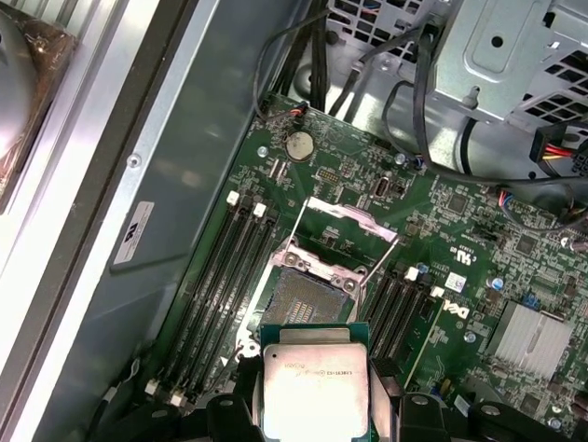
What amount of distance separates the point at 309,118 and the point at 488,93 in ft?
0.403

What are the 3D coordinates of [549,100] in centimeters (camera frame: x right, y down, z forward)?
(17.2, -8.2, 24.7)

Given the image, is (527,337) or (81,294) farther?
(527,337)

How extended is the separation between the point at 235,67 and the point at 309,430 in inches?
6.68

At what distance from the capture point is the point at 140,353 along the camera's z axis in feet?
0.875

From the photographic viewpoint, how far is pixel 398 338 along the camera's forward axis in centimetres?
26.7

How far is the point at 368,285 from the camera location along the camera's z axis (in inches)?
10.67

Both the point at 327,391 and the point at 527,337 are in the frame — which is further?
the point at 527,337

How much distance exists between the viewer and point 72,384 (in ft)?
0.585

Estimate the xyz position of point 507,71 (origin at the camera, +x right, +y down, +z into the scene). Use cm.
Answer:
(11.0, -7.7, 18.8)

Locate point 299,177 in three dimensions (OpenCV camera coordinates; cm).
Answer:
(0.4, -3.2, 27.3)

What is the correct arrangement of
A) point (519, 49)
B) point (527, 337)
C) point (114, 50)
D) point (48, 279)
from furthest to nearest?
1. point (114, 50)
2. point (527, 337)
3. point (519, 49)
4. point (48, 279)

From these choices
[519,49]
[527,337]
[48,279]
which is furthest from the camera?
[527,337]

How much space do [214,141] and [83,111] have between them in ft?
0.531

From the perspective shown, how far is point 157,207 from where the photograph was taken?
0.557 feet

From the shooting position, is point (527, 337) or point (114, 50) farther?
point (114, 50)

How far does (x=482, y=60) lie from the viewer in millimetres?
189

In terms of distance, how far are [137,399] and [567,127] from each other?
35.4 centimetres

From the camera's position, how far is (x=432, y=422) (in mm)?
94

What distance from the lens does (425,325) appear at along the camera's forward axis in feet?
0.805

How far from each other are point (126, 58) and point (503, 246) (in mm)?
327

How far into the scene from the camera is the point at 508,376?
266 millimetres
